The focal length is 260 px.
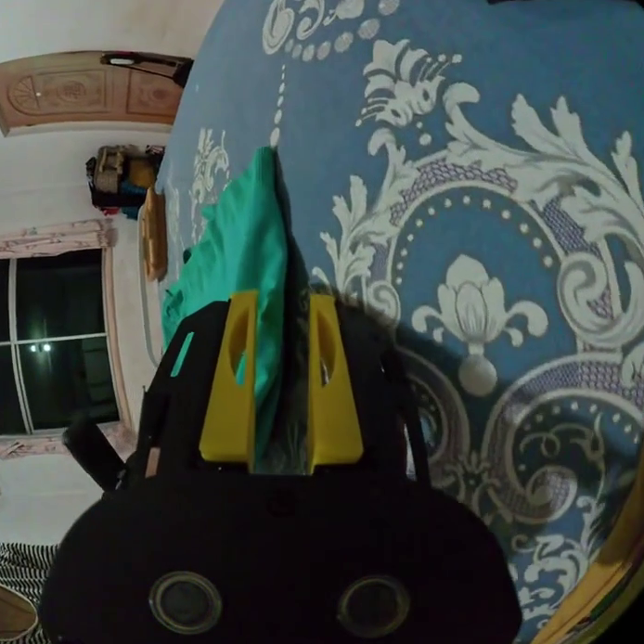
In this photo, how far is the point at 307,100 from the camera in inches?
8.33

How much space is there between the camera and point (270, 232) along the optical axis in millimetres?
255

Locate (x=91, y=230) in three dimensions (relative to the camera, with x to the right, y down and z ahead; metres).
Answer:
(-3.647, -1.435, 2.940)

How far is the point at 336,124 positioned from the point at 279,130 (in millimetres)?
108

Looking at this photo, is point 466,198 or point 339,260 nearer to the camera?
point 466,198

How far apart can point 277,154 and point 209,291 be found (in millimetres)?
310

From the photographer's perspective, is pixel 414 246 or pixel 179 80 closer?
pixel 414 246

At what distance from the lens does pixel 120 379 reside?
11.186 ft

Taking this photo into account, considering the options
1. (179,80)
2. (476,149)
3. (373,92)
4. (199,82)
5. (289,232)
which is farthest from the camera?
(179,80)

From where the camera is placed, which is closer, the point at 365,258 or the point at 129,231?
the point at 365,258

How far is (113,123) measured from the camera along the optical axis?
2073 millimetres

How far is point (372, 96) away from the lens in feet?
0.510

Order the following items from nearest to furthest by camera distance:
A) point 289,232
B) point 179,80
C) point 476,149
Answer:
point 476,149, point 289,232, point 179,80

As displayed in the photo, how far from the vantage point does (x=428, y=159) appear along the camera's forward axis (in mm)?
139

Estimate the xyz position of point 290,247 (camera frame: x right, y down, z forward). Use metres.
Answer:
(-0.032, -0.080, 0.270)

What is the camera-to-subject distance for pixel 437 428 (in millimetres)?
166

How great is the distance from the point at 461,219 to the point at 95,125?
429.6cm

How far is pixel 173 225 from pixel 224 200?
0.795m

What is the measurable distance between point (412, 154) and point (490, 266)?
0.088m

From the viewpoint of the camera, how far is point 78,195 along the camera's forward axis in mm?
2715

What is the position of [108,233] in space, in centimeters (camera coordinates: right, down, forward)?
(-344.3, -141.9, 315.2)

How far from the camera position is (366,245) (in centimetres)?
19.3

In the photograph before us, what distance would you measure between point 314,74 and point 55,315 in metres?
5.202
